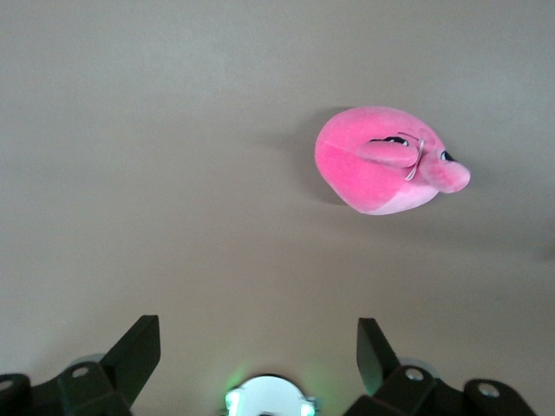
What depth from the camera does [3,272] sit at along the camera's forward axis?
2.271 ft

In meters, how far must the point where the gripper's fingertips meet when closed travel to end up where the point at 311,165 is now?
0.421

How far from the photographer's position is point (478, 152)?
1.712 feet

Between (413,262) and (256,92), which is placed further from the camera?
(413,262)

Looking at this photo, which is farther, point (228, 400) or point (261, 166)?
point (228, 400)

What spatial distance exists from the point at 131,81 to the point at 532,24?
23.72 inches

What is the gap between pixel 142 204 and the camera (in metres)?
0.611

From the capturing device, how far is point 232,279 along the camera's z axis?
0.636 meters

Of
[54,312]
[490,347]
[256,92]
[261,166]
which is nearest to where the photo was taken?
[256,92]

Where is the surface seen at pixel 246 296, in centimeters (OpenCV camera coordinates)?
(-6.4, 16.3, 64.4)

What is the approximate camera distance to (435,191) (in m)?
0.433

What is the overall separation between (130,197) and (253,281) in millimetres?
273

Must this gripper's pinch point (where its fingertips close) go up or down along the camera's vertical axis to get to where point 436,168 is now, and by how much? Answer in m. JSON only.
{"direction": "up", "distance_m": 0.109}

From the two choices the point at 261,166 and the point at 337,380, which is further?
the point at 337,380

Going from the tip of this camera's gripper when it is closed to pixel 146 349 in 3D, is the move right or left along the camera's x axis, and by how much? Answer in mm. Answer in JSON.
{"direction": "left", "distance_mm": 44}

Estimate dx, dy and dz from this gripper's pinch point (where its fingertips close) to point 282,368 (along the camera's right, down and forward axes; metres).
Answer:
(0.015, 0.260, 0.521)

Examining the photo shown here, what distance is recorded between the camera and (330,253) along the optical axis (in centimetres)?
59.9

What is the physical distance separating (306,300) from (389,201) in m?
0.287

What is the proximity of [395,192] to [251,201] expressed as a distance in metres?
0.258

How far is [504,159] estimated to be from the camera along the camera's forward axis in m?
0.521

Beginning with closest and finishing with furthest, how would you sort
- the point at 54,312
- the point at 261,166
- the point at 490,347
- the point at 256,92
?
1. the point at 256,92
2. the point at 261,166
3. the point at 490,347
4. the point at 54,312

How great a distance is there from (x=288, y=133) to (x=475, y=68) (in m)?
0.291

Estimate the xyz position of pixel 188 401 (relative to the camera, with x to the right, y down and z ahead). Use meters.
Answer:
(-0.203, 0.423, 0.742)

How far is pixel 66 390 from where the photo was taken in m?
0.096

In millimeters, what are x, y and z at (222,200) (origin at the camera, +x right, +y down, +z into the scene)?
(-101, -20, 592)

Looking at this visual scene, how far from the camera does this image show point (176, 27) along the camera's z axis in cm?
51.7

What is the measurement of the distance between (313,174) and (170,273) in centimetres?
33.4
